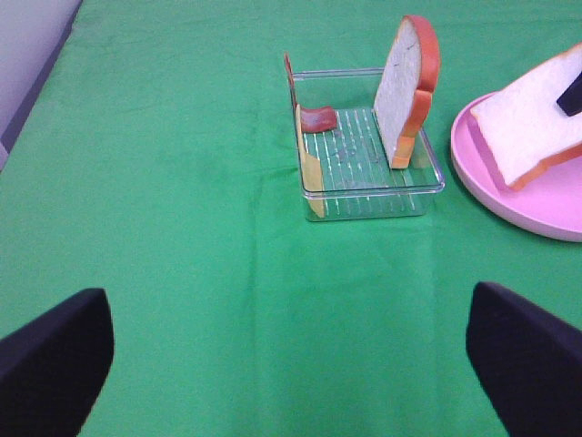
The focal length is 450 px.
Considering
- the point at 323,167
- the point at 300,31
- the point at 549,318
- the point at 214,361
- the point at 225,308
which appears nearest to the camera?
the point at 549,318

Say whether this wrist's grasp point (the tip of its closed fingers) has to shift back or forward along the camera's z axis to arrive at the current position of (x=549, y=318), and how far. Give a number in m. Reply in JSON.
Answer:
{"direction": "back", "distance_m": 0.023}

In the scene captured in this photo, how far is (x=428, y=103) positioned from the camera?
42.0 cm

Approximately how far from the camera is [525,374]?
0.097 meters

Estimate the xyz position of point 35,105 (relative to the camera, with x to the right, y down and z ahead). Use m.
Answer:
(-0.314, -0.115, 0.561)

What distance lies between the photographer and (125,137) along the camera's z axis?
52.5 centimetres

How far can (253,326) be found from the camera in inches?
14.77

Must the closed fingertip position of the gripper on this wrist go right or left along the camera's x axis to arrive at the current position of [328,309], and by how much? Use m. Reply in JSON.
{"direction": "right", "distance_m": 0.034}

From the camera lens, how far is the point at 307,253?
42.1cm

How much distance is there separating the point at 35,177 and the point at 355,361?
0.378 m

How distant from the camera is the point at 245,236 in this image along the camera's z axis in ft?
1.424

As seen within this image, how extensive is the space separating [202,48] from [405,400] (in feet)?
1.709

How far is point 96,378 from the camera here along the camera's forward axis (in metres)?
0.111

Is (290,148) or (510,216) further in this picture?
(290,148)

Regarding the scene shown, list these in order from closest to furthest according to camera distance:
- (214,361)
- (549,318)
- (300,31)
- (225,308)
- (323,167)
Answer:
(549,318) → (214,361) → (225,308) → (323,167) → (300,31)

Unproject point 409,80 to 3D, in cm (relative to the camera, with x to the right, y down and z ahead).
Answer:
(11.4, -11.2, 42.9)

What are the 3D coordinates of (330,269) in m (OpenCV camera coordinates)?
(0.038, 0.065, 0.410)

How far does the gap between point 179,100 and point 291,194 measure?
0.689ft

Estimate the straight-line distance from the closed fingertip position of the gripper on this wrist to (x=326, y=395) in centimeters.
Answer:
25.0

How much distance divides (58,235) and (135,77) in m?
0.255

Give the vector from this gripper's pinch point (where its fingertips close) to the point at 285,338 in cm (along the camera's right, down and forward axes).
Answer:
(-0.3, 8.3, 24.8)

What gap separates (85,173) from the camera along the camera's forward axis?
487 mm

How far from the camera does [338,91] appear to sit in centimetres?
54.8

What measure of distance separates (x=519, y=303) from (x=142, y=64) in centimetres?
61.1

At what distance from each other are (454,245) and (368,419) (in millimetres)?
181

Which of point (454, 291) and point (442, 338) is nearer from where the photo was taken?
point (442, 338)

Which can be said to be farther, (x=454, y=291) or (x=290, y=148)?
(x=290, y=148)
